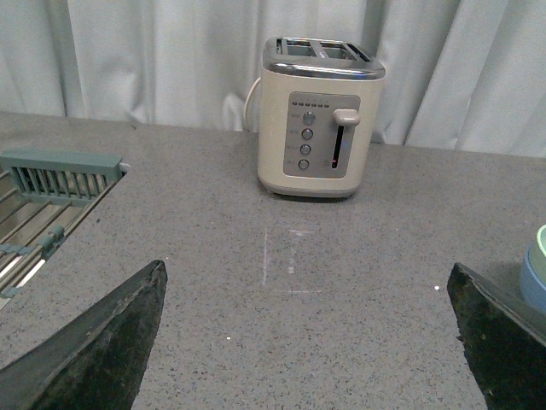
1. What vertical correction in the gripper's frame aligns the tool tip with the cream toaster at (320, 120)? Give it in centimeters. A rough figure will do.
Shift 5 centimeters down.
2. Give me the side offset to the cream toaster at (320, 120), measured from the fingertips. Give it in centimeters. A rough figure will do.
Estimate: 5 centimeters to the right.
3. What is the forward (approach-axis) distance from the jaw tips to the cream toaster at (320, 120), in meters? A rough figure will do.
Roughly 0.34 meters ahead of the tips.
